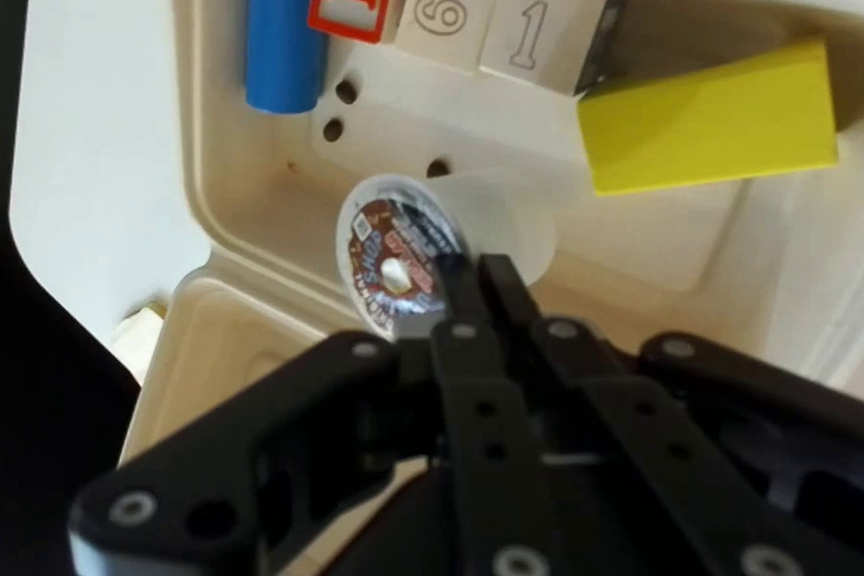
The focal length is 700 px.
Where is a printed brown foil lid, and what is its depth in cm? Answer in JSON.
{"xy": [384, 252], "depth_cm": 17.1}
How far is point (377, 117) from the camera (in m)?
0.280
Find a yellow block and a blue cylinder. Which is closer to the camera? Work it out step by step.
Yellow block: pixel (713, 119), depth ≈ 18.6 cm
Blue cylinder: pixel (284, 29), depth ≈ 26.2 cm
Comparison: 18.6 < 26.2
Answer: yellow block
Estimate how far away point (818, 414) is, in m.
0.103
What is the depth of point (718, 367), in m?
0.115
